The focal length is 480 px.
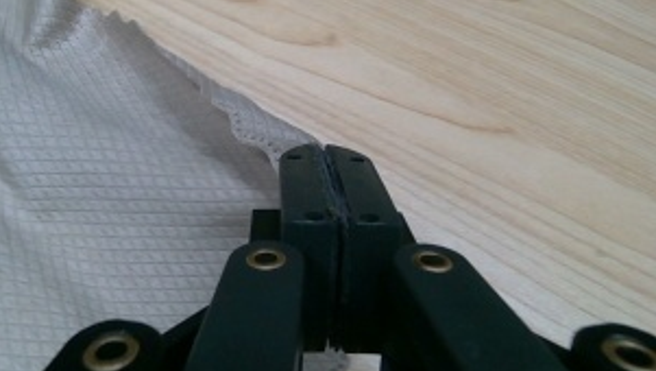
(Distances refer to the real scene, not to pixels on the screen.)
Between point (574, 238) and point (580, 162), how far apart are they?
2.7cm

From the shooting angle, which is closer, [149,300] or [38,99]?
[149,300]

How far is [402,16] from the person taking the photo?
0.569 ft

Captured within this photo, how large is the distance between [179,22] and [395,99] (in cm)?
7.8

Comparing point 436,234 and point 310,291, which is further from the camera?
point 436,234

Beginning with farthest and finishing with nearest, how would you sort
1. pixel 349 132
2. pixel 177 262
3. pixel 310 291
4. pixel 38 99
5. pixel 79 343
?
pixel 349 132 > pixel 38 99 > pixel 177 262 > pixel 310 291 > pixel 79 343

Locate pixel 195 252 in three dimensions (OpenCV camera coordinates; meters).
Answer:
(-0.029, 0.015, 0.102)

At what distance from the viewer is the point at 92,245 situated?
0.326ft

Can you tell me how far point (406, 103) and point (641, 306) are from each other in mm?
85

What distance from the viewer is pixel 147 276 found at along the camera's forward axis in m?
0.097

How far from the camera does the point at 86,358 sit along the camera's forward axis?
0.184 feet

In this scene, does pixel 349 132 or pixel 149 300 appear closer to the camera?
pixel 149 300

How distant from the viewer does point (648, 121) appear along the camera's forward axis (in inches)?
6.52

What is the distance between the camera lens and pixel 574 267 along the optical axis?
5.38 inches

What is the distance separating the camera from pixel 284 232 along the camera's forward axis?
7.8 cm

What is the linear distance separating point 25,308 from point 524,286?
4.73 inches

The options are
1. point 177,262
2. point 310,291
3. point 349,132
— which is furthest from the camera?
point 349,132

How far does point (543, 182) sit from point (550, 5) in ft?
0.263

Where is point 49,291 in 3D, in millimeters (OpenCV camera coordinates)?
(-58, 22, 93)

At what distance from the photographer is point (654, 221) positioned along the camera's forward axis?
147 millimetres

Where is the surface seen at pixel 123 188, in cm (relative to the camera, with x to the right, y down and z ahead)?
(-4.8, 0.1, 10.6)

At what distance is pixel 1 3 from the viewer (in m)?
0.148
